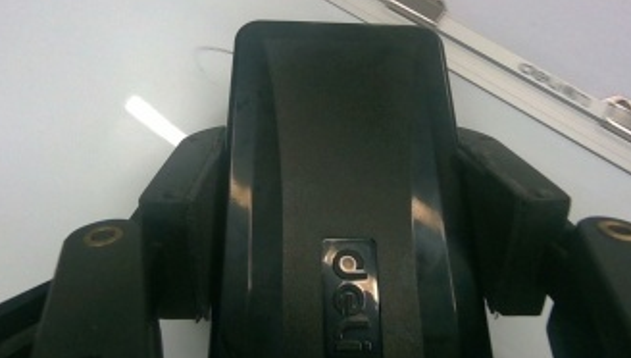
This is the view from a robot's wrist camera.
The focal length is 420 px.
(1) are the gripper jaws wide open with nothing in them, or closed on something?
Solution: closed on something
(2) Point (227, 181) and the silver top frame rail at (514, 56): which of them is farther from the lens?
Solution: The silver top frame rail at (514, 56)
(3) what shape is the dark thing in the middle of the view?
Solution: it's a long rectangle with rounded corners.
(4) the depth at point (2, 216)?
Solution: Approx. 0.105m
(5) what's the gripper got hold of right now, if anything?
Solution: it's holding a black block-like object between its two fingers.
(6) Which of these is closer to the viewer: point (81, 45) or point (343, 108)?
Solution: Point (343, 108)
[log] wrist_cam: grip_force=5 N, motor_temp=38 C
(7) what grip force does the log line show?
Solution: 5 N
